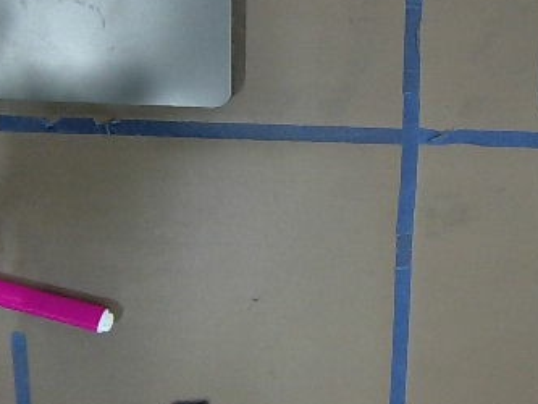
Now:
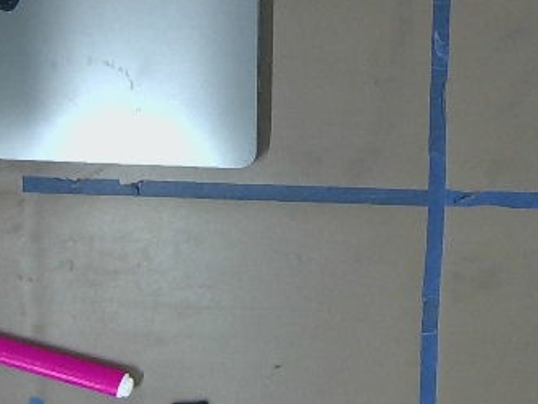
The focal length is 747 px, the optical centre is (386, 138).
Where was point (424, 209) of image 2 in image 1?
[398, 147]
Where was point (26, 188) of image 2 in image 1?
[0, 127]
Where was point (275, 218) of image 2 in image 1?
[251, 157]
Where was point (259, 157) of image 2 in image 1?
[234, 96]
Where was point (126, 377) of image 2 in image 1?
[106, 312]
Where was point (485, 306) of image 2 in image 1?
[457, 241]
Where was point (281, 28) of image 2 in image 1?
out of view
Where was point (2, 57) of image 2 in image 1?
out of view
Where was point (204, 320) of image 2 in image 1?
[182, 257]
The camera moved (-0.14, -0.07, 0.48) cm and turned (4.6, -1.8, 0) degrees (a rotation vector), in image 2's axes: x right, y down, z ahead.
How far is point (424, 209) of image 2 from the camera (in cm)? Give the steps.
Match in image 1: (398, 147)
Lens distortion: small
Without the rotation = (398, 147) rotated by (-4.6, 1.8, 0) degrees = (422, 207)
Shift in x = 422 - 424 = -2 px, too small to triangulate
Depth ≈ 44.7 cm
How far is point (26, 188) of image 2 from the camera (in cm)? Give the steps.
Match in image 1: (0, 127)
Lens distortion: small
Without the rotation = (0, 127) rotated by (-4.6, 1.8, 0) degrees = (29, 187)
Shift in x = 29 - 26 = 3 px, too small to triangulate
Depth ≈ 45.2 cm
